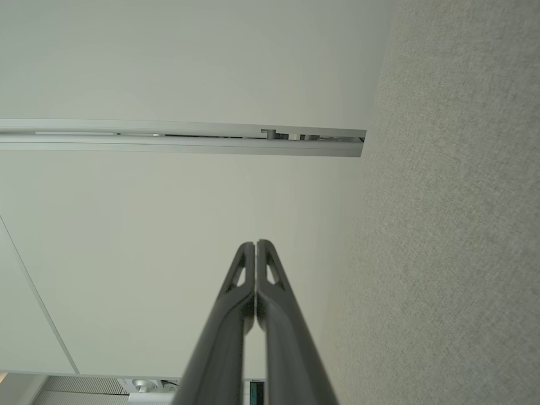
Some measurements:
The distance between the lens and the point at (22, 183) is 684 millimetres.
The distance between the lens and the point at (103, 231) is 749 millimetres.
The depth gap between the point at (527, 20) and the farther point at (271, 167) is 561 millimetres.
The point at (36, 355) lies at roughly 896 millimetres from the camera.
